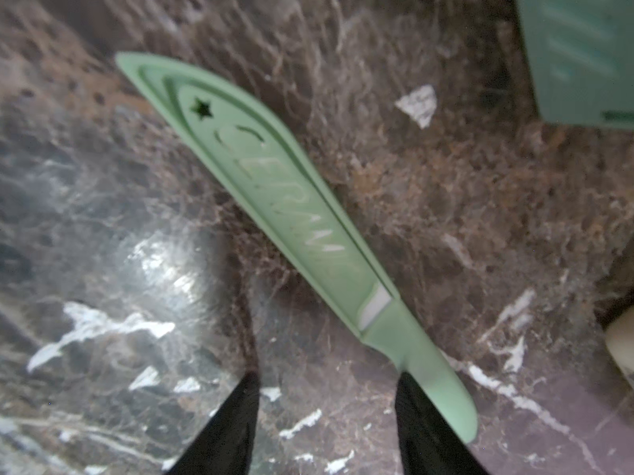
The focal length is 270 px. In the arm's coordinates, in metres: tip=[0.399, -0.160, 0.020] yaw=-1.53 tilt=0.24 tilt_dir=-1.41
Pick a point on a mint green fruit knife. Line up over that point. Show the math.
Mint green fruit knife: at (235, 134)
Where the gripper would land: (322, 375)
Gap right in the image ≈ -0.020 m
Gap up in the image ≈ 0.080 m
Image right, in the arm's axes = (cos(yaw), sin(yaw)) = (cos(-1.53), sin(-1.53)) = (0.041, -0.999)
Image up, in the arm's axes = (-sin(yaw), cos(yaw)) = (0.999, 0.041)
Move = gap right × image right + gap up × image up = -0.020 × (0.041, -0.999) + 0.080 × (0.999, 0.041) = (0.079, 0.023) m
New position = tip + move = (0.399, -0.160) + (0.079, 0.023) = (0.478, -0.137) m
Distance to move = √(0.079² + 0.023²) = 0.082 m
Lined up before the move (within 0.02 m)? 0.082 ≥ 0.02, so no
